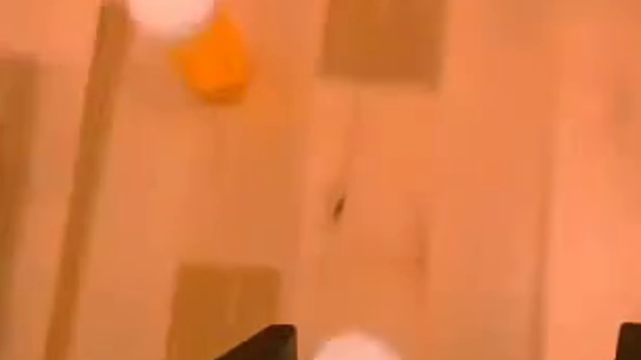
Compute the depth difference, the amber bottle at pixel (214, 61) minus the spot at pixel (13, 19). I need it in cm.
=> About -4.8 centimeters
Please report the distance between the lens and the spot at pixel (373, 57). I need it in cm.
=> About 27.0 centimeters
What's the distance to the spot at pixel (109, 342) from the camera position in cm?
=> About 25.1 centimeters
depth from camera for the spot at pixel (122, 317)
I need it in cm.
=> About 25.3 centimeters
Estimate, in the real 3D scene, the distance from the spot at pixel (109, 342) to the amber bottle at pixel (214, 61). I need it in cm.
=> About 10.8 centimeters
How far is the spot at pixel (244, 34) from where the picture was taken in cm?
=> About 27.6 centimeters
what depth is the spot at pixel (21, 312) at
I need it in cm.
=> About 25.7 centimeters
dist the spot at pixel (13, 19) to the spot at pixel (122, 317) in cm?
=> About 12.8 centimeters
